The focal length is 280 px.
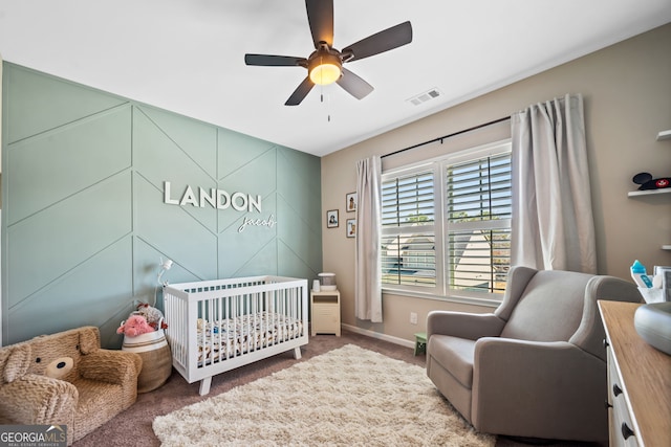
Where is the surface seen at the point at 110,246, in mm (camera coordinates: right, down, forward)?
(-1929, 198, 2391)

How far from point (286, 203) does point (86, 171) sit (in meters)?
2.03

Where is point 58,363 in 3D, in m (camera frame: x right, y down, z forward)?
(-1.85, 0.94, 1.86)

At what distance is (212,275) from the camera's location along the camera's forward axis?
3.01 m

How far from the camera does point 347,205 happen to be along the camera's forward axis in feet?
12.4

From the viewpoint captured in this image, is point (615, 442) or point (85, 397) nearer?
point (615, 442)

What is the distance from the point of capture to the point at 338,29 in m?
1.77

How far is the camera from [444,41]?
188cm

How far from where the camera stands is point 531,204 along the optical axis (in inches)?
85.7

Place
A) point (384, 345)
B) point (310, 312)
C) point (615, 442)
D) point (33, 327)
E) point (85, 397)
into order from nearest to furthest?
point (615, 442) < point (85, 397) < point (33, 327) < point (384, 345) < point (310, 312)

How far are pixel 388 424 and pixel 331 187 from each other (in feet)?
9.60

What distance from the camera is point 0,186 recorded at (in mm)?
1949

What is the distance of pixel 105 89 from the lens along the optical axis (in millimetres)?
2369

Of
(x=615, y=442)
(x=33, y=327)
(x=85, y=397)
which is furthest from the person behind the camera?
(x=33, y=327)

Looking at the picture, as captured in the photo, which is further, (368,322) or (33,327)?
(368,322)

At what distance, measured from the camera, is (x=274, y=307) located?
2.79m

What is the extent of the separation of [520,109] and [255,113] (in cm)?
241

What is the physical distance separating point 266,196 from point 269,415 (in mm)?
2397

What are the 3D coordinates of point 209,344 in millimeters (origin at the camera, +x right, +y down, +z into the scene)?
(-993, 956, 2191)

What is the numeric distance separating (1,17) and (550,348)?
3585 mm

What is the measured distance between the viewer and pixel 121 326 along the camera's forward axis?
222 centimetres

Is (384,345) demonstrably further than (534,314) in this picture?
Yes

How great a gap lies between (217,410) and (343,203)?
8.69ft
